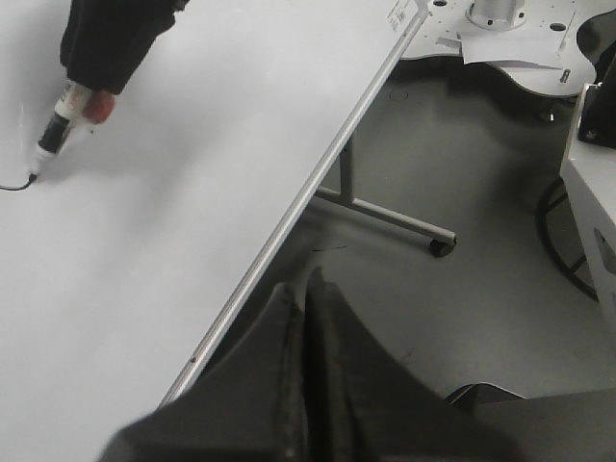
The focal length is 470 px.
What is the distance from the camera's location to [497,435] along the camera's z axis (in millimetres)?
65

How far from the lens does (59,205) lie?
0.34m

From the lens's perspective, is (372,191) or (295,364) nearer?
(295,364)

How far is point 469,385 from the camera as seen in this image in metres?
1.06

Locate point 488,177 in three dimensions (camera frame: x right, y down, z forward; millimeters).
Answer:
(571, -102, 1507)

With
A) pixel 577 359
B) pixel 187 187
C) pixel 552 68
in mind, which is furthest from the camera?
pixel 552 68

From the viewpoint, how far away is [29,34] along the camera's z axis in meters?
0.33

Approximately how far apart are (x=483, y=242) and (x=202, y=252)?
43.84 inches

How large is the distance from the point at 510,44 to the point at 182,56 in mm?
1599

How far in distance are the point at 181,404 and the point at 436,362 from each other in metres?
1.20

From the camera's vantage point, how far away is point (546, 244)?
1.35 meters

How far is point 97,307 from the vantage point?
0.36m

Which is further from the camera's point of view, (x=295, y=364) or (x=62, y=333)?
(x=62, y=333)

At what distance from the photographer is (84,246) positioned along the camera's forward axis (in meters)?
0.36

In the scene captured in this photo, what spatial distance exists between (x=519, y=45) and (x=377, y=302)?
1092 mm

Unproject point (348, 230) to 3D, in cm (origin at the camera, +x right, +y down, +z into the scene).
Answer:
(12.1, 6.3, 142.3)

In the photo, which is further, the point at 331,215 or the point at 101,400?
the point at 331,215

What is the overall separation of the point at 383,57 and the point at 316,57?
144 mm

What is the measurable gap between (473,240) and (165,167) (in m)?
1.15

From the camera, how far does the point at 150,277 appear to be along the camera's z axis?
1.289 feet

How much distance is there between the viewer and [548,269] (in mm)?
1299

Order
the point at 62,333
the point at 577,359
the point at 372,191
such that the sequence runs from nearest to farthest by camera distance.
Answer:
the point at 62,333, the point at 577,359, the point at 372,191

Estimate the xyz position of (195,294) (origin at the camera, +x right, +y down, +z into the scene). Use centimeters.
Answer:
(-10.1, 7.5, 42.3)
